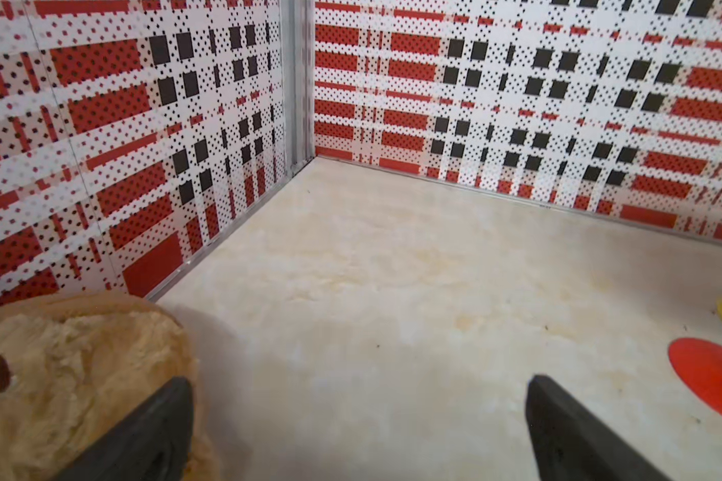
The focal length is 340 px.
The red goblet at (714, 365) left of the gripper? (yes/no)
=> No.
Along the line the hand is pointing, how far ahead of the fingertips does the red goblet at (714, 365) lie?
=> ~5 inches.
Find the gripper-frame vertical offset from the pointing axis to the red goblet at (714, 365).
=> Down: 6 inches.
